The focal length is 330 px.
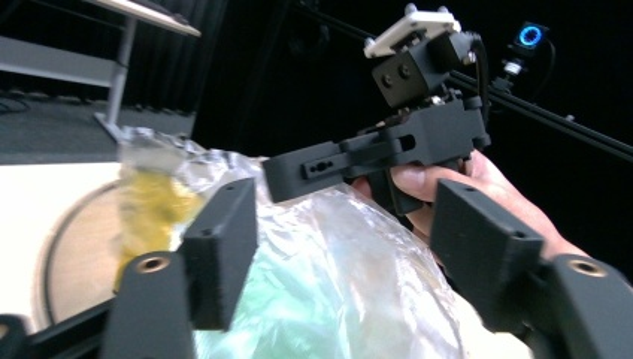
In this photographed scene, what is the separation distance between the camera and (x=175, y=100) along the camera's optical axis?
2655 millimetres

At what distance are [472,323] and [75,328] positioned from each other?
536 millimetres

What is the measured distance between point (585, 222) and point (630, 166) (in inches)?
7.93

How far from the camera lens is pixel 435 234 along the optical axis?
0.11m

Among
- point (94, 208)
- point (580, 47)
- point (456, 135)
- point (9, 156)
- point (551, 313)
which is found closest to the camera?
point (551, 313)

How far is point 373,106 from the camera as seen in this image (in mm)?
1392

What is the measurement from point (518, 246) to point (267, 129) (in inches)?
67.17

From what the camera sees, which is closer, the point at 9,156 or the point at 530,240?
the point at 530,240

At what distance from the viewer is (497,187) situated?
0.631 feet

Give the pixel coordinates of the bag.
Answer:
(336, 275)

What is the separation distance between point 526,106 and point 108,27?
2311mm

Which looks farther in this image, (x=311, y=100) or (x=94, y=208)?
(x=311, y=100)

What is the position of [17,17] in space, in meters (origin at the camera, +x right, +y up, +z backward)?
(-1.587, 0.861, -1.713)

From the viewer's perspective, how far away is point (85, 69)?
1.84 m

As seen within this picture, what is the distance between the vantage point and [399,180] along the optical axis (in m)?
0.18

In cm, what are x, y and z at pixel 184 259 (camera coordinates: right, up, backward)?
(-3.0, -1.8, -7.2)

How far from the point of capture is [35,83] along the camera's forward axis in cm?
199.3

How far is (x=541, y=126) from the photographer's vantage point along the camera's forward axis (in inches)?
42.06
